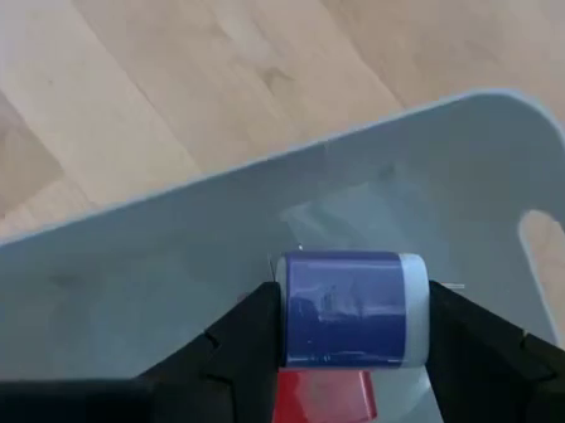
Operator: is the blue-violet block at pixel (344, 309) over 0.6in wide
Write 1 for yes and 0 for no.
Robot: 1
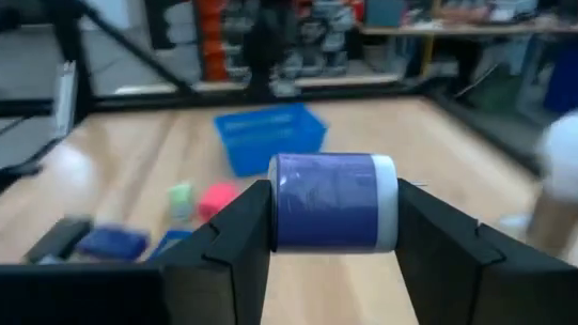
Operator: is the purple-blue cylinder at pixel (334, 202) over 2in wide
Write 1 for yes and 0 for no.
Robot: 0
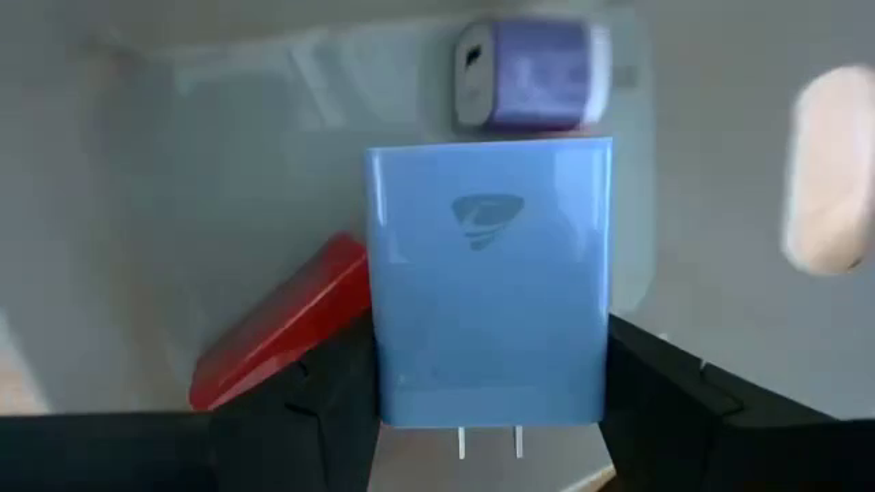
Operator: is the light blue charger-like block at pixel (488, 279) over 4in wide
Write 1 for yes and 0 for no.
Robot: 0
